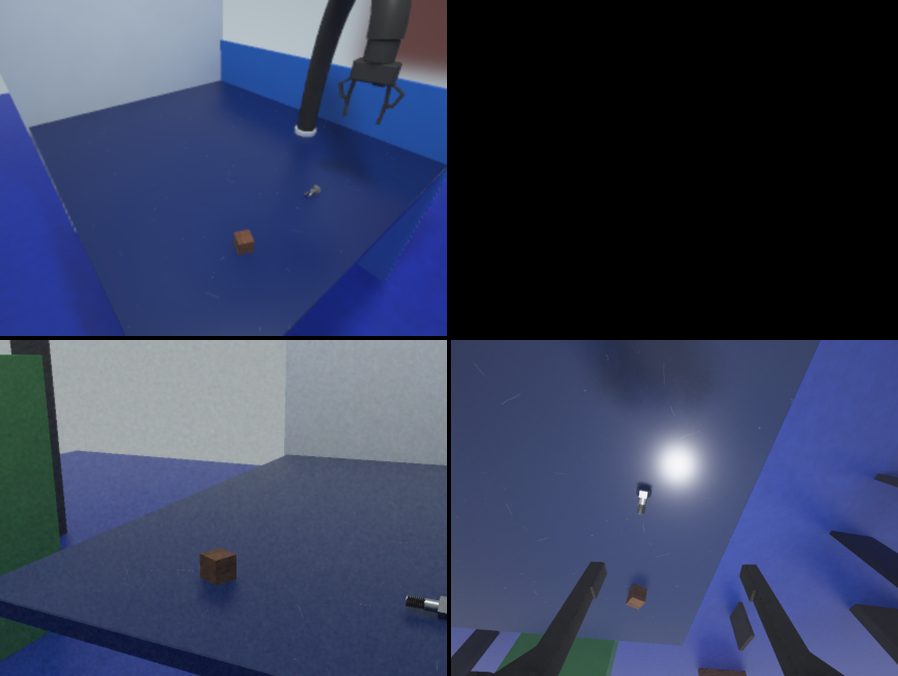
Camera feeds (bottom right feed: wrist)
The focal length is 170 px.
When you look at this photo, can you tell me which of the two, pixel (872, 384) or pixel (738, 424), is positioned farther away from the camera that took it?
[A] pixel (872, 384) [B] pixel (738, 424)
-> A
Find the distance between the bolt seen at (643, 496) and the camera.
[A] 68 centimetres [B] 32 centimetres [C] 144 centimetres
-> B
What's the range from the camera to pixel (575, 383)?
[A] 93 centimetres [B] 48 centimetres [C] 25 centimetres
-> C
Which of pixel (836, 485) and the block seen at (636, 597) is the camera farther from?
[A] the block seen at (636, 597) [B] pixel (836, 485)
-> B
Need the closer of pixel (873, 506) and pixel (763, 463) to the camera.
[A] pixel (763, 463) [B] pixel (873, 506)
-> A
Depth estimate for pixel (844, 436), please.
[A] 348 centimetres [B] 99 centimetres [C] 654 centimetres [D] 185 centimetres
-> B
